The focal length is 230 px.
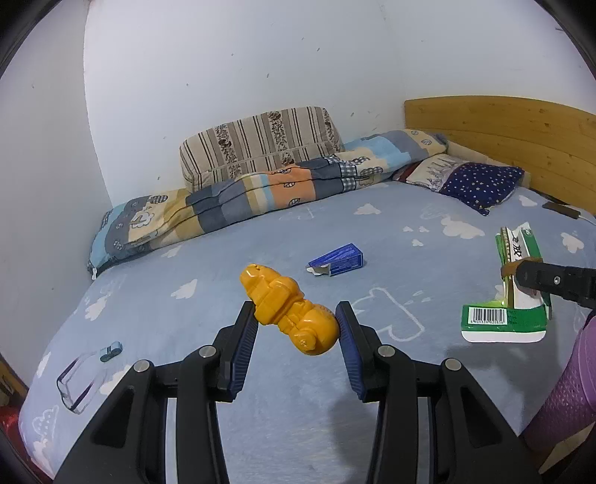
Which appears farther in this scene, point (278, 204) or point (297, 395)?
point (278, 204)

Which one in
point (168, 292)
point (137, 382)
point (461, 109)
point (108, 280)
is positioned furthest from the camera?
point (461, 109)

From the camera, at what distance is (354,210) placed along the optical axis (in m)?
0.730

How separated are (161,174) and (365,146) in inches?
40.88

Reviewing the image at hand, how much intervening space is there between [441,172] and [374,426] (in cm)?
89.4

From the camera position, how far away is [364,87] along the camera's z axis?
1080 millimetres

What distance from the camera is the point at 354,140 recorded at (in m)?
1.143

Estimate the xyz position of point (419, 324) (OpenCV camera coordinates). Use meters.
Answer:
(0.181, 0.113, 0.291)

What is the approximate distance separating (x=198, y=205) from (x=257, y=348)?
671mm

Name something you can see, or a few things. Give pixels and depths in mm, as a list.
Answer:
- folded patchwork quilt [261, 193]: 837 mm
- blue carton [338, 259]: 428 mm
- starry pillow [481, 182]: 573 mm
- bed [372, 410]: 202 mm

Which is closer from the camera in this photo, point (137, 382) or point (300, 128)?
point (137, 382)

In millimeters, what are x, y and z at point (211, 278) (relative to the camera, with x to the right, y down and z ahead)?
(-214, 75, 537)

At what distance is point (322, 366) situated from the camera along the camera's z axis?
10.81 inches

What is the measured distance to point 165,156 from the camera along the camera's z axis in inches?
39.20

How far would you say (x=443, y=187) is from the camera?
714mm

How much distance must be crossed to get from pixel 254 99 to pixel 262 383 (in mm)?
1206

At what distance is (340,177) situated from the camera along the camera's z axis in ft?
2.868

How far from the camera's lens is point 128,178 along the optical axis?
0.976 meters
